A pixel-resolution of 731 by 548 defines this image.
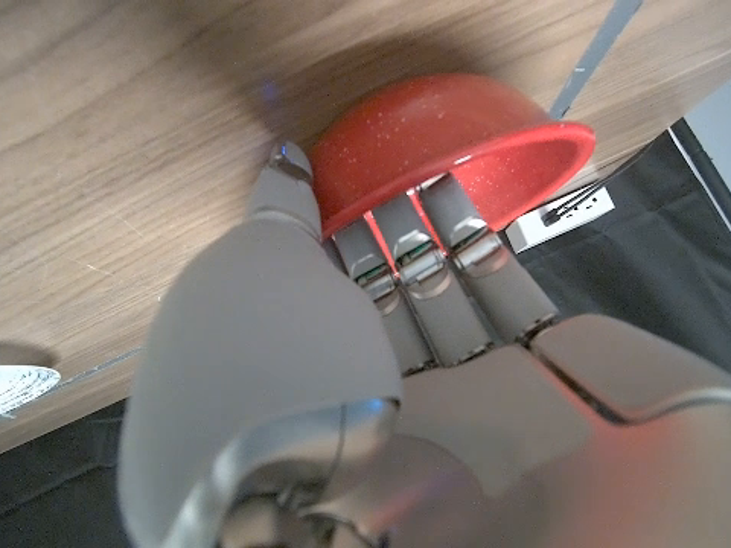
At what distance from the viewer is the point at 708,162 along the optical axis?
0.493 metres

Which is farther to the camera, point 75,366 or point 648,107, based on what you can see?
point 75,366

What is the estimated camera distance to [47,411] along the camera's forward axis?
1.590 ft

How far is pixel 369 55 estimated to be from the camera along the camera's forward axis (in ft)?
0.407

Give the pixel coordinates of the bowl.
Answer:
[456,137]

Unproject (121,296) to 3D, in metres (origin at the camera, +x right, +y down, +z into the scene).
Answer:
(-0.162, 0.014, 0.229)

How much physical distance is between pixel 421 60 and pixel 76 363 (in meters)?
0.387

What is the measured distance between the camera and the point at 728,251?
0.489 metres

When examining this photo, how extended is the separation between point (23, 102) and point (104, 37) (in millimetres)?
31

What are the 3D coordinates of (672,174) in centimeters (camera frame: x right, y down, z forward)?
(46.6, -13.9, 50.8)

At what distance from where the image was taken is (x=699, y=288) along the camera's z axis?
50.0 centimetres

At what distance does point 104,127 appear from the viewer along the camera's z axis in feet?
0.362

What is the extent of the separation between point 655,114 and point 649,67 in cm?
12.9

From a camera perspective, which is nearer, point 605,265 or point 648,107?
point 648,107

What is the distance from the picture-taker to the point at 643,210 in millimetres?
522

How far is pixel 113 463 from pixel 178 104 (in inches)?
31.38

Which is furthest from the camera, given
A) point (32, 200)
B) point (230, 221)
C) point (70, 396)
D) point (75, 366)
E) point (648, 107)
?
point (70, 396)

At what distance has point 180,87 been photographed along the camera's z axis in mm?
108
